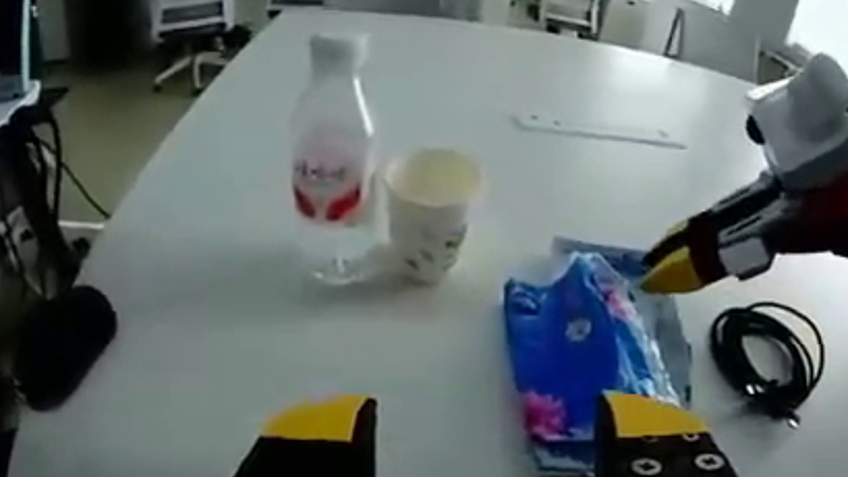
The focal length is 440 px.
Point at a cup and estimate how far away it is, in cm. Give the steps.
Position in the image: (434, 185)
Edge pixels: (433, 150), (433, 283)
Apparent span = 283 - 150 = 133 px
True span ~ 9.6 cm
Depth = focal length * true span / apparent span = 440 * 9.6 / 133 = 31.8 cm
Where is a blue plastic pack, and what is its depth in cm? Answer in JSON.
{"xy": [581, 341], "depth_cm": 26.6}
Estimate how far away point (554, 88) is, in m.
0.718
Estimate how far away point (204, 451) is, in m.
0.177
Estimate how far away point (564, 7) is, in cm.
312.7
